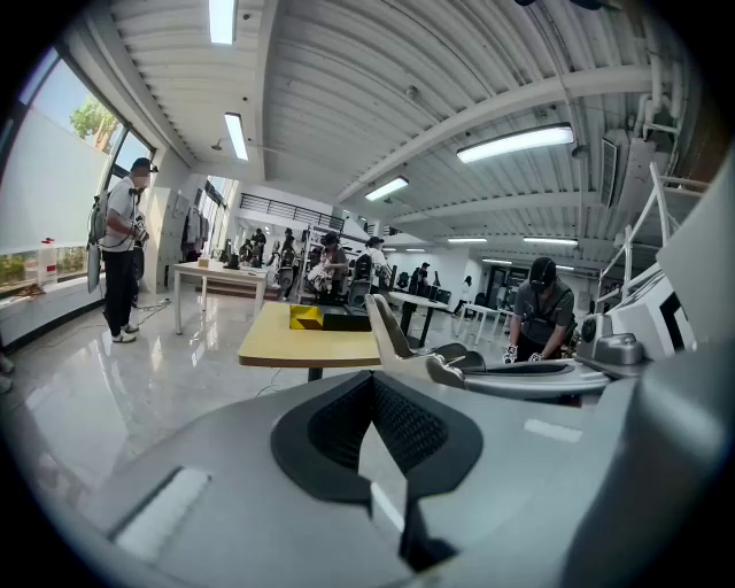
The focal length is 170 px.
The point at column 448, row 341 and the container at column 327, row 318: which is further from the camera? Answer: point at column 448, row 341
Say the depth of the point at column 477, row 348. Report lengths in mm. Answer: 5330
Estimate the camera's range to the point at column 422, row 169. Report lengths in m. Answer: 4.289
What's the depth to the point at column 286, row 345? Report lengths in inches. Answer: 37.5
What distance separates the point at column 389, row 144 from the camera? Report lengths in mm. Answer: 3491
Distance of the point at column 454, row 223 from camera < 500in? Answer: yes
